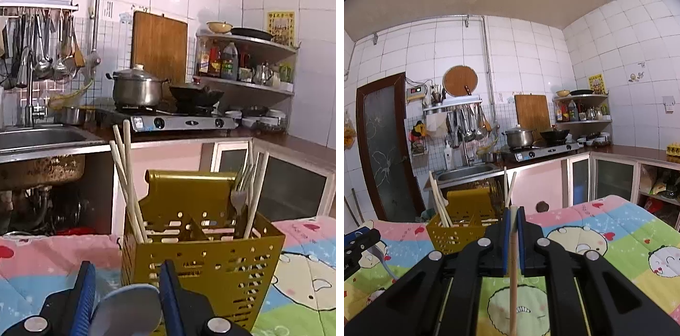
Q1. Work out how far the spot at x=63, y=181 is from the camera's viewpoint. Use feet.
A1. 3.7 feet.

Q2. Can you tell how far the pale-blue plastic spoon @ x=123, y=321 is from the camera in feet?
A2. 0.3 feet or so.

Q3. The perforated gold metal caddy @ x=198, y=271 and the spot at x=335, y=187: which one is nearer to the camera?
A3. Going with the perforated gold metal caddy @ x=198, y=271.

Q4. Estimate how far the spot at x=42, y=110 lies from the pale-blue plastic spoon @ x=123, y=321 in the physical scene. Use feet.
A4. Roughly 4.9 feet in a straight line.

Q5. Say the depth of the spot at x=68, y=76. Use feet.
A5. 4.7 feet.

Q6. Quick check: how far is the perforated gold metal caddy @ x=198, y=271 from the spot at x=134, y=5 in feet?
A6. I get 5.8 feet.

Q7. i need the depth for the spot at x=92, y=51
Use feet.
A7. The depth is 4.9 feet.

